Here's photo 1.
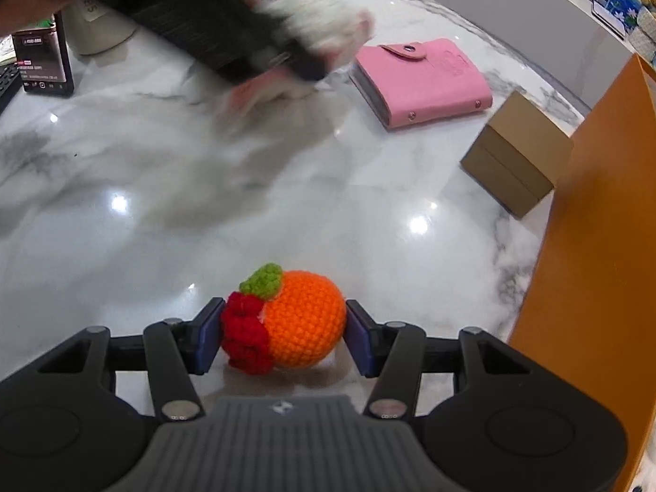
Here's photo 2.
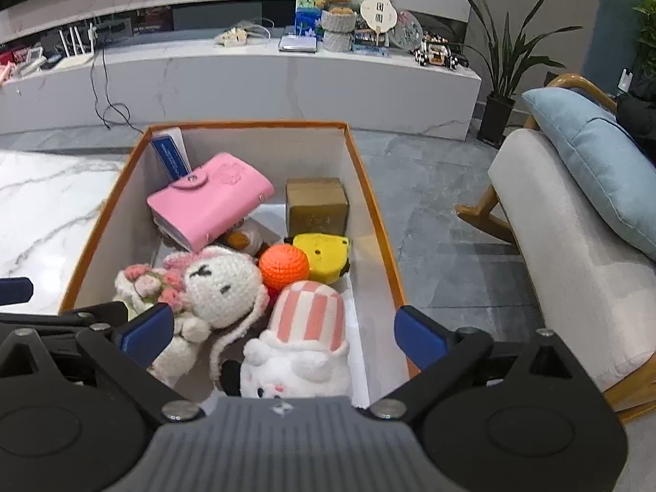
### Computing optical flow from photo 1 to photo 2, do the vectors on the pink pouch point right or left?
left

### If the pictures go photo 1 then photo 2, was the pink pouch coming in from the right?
yes

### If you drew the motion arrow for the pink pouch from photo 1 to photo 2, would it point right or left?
left

